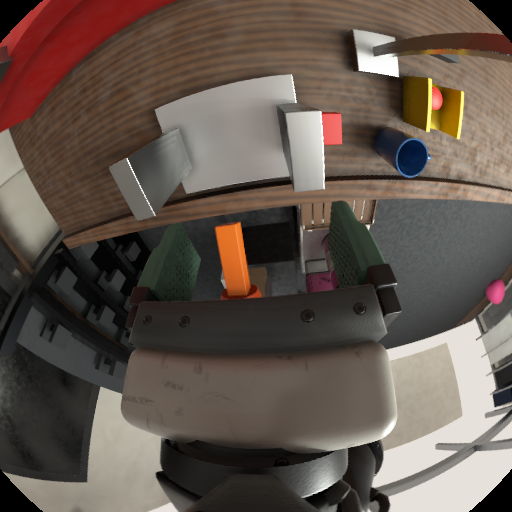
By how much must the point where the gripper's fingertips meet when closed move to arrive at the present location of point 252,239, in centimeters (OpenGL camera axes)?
(-2.6, 10.1, -127.9)

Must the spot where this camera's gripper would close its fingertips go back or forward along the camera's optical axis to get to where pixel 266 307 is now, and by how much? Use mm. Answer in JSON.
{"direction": "back", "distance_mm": 65}

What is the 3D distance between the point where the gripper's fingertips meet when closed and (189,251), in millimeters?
48

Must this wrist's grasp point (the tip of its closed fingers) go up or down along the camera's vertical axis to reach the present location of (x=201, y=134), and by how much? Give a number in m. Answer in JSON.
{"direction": "up", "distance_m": 0.232}

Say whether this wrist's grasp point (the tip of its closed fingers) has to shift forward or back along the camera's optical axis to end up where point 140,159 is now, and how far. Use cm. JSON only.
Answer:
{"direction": "forward", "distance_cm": 9.9}

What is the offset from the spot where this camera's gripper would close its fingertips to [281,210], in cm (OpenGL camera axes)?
(18.2, 31.2, -127.9)

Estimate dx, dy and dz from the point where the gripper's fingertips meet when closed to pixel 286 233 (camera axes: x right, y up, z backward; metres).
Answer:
(0.212, 0.142, -1.257)

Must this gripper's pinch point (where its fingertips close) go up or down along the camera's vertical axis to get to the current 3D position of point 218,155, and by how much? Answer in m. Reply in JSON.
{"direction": "up", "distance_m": 0.197}

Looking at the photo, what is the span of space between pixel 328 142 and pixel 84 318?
1860 mm

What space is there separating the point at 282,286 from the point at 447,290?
334.1 cm

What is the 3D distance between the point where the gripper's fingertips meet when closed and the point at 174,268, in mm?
57

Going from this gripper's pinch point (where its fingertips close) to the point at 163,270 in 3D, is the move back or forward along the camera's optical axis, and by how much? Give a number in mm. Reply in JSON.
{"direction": "back", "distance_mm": 31}

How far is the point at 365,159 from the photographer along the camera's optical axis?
40.4cm

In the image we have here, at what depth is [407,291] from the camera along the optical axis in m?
2.33

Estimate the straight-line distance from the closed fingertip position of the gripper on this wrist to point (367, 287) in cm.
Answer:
8.2

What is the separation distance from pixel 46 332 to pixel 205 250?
1.58 metres

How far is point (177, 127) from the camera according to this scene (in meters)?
0.33

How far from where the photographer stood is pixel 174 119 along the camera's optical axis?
31.9 cm

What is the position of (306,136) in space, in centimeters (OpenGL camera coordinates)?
(5.4, 12.9, -18.5)

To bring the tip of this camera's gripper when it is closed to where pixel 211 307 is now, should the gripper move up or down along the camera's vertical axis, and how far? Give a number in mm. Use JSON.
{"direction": "down", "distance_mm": 34}
